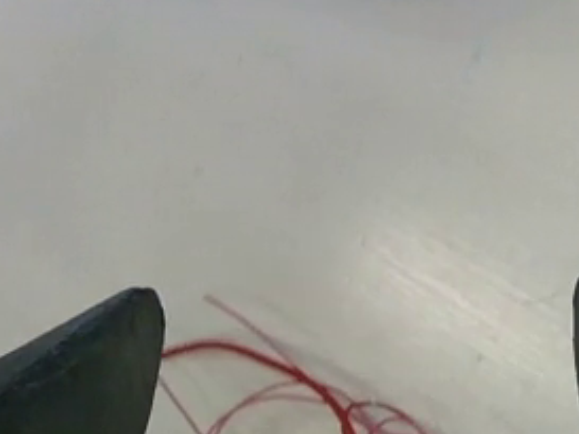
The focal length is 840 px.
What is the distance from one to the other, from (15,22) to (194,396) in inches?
8.65

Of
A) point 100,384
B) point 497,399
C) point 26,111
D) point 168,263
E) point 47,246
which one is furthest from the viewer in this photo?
point 26,111

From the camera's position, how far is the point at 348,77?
35.1cm

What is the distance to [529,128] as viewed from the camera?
31.3cm

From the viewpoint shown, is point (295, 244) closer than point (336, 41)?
Yes

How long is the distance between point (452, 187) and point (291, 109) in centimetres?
8.1

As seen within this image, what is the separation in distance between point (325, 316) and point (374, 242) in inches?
1.34

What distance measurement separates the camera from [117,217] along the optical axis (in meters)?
0.38

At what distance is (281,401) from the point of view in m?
0.32

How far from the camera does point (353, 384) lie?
311 mm

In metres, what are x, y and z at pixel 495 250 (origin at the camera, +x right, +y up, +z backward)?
(0.076, -0.013, -0.304)

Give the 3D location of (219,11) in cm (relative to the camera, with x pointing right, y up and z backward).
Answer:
(-3.1, 9.4, -38.9)

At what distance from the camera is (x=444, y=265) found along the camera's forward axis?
0.31 m

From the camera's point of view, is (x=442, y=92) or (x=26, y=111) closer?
(x=442, y=92)

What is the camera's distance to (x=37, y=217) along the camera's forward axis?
39.2 cm

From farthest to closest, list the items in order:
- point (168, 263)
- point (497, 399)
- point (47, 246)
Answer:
point (47, 246) > point (168, 263) > point (497, 399)

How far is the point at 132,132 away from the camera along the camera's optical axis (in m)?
0.39

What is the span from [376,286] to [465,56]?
3.96 inches

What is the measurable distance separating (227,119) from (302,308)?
93mm

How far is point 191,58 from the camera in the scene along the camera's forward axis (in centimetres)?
38.6

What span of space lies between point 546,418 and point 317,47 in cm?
18.1

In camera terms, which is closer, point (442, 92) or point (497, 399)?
point (497, 399)

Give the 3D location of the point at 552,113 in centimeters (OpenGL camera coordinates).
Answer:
(10.1, 4.0, -31.1)
